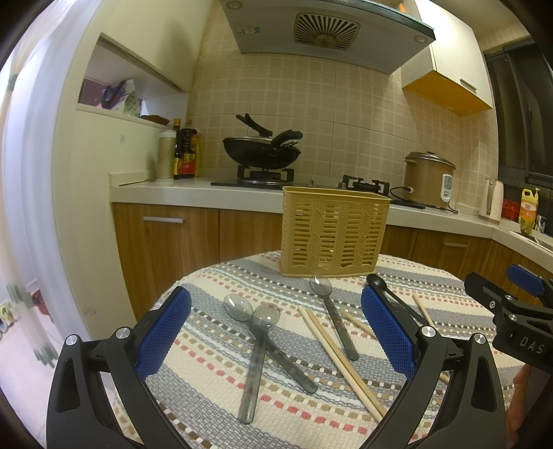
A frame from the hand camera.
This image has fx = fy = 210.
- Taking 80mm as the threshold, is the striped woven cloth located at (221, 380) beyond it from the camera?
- Yep.
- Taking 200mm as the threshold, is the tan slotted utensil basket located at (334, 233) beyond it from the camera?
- Yep.
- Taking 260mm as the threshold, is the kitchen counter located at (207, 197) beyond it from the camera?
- Yep.
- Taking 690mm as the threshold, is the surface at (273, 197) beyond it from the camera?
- Nope.
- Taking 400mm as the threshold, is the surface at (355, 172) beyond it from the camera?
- Yep.
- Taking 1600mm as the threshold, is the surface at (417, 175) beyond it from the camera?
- Nope.
